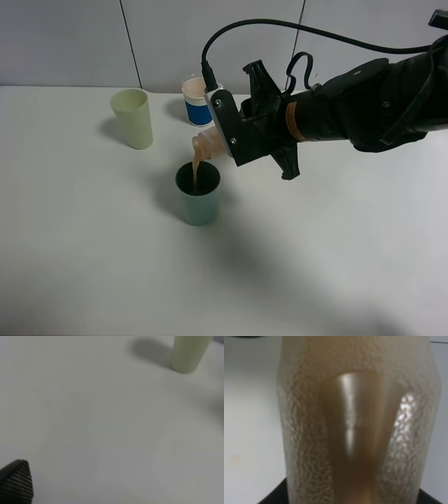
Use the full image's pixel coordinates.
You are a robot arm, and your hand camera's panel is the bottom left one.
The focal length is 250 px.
Prompt: How much greater is the camera distance to the surface at 154,366 than to the surface at 43,468? In inches, please.
Response: 3.7

Prompt: Is the surface at 158,480 out past 30 inches from the camera? True or false?
Response: False.

Prompt: Estimate the camera's range to the pale cup at pixel 190,345. In inches, please.
Response: 14.7

Prompt: Checking: how far is the surface at 58,344 from my camera right now? In inches, please.
Response: 19.3

